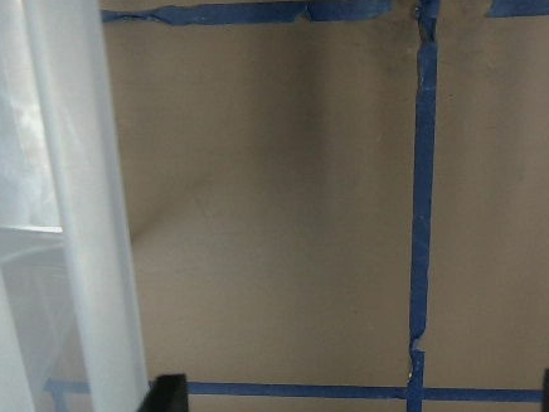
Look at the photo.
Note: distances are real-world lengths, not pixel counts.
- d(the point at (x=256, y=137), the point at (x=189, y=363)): 16.3 cm.
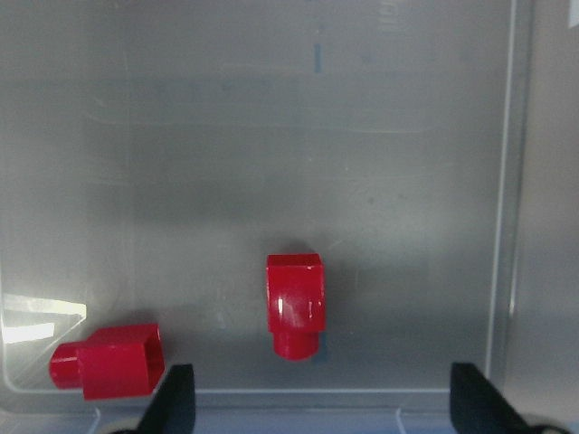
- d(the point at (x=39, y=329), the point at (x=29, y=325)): 0.7 cm.
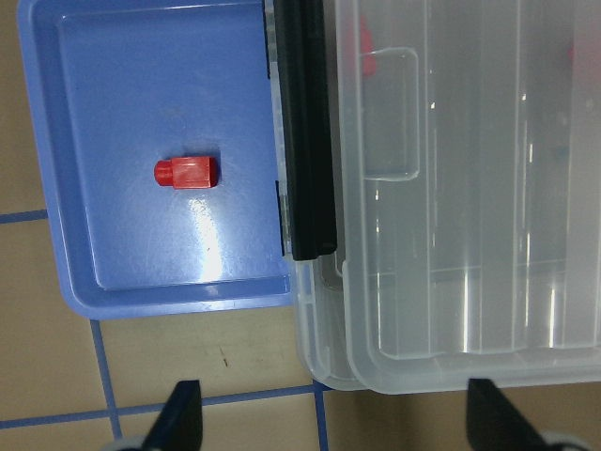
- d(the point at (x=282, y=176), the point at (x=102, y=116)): 25.2 cm.
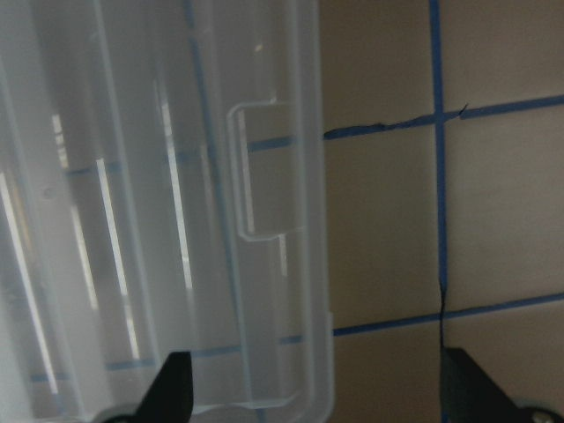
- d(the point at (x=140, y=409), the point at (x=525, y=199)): 44.1 cm.
